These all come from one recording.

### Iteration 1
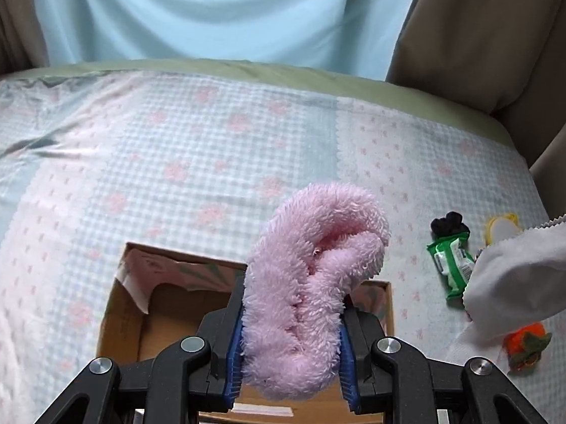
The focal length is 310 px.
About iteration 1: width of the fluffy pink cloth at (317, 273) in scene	3.1 centimeters

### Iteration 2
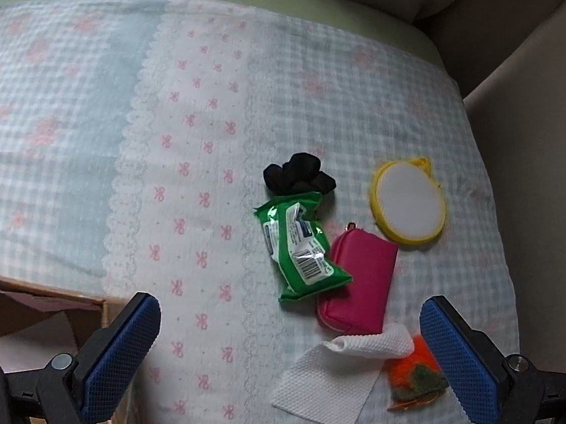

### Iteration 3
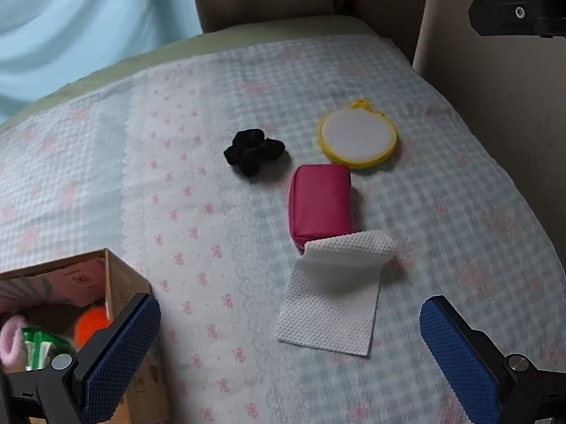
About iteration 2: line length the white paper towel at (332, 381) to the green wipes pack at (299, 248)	14.9 centimeters
